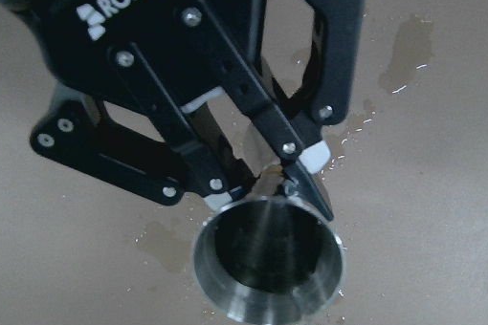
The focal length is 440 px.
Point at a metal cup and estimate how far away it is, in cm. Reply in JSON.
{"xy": [267, 256], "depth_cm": 16.8}
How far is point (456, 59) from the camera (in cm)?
34.7
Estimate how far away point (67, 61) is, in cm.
15.5
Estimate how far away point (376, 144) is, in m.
0.362
